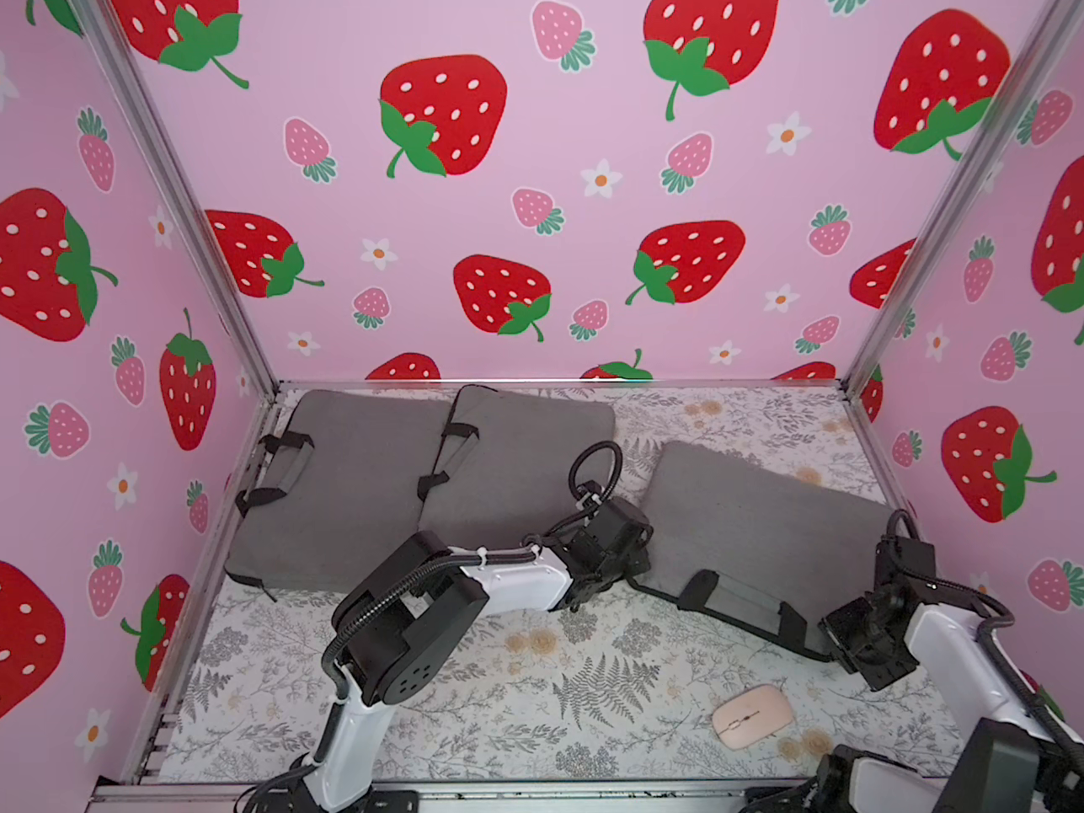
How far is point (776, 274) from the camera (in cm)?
109.5
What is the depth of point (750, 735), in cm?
81.4
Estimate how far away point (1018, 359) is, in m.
0.852
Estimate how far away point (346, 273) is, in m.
1.086
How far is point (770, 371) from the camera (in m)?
1.259
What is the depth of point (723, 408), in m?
1.209
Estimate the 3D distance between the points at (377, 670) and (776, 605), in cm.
61.8
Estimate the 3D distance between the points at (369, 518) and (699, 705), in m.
0.567
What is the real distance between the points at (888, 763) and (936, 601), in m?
0.199
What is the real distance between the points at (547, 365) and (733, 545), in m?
0.511
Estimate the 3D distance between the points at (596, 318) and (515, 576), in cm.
67.3
